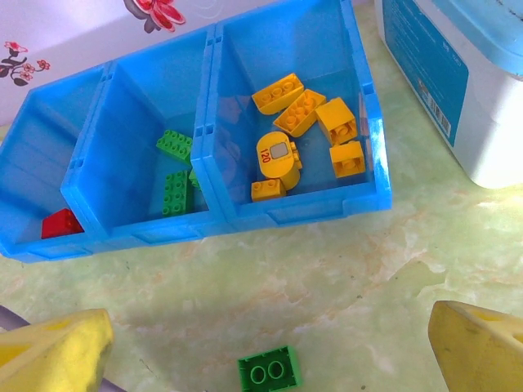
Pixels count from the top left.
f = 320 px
[request] For this image, determine the depth of the blue containers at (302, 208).
[reply] roughly 0.294 m
[request] What's the forward offset of the green lego from the fingertips along the tool axis?
[reply] roughly 0.109 m
[request] If the gripper were to line up with the blue containers, would it shift left or right?
[reply] right
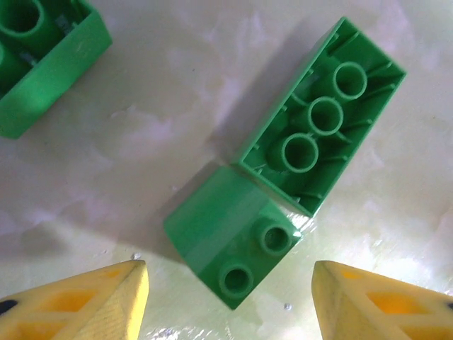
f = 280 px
[request] For this image, determine the depth of the overturned long green brick at (322, 117).
[reply] roughly 0.101 m
[request] If the gripper were to line up with the overturned long green brick at (322, 117), would it shift left or right?
[reply] right
